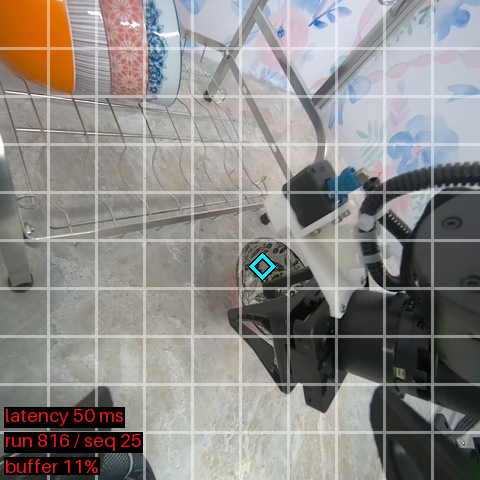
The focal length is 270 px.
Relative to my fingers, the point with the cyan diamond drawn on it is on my right.
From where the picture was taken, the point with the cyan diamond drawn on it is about 34.8 centimeters away.
